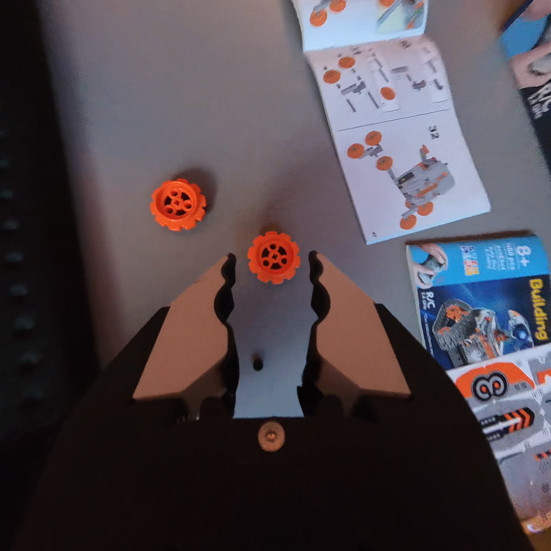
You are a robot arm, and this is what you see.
I want to know how far the point at <28, 397> is from the camera. [cm] Roughly is fine. Just the number.
Answer: 14
In this picture, how far from the camera is the point at <223, 308>, in cm? Roughly is fine. Just the number.
Answer: 10
whats closer to the camera the point at <100, 387> or the point at <365, 37>
Answer: point at <100, 387>
Range to the point at <29, 457>, in cm? Roughly is fine. Just the number.
Answer: 13
What is the distance between the camera and the point at <355, 18>, in cm? Roughly is fine. Just the number.
Answer: 21
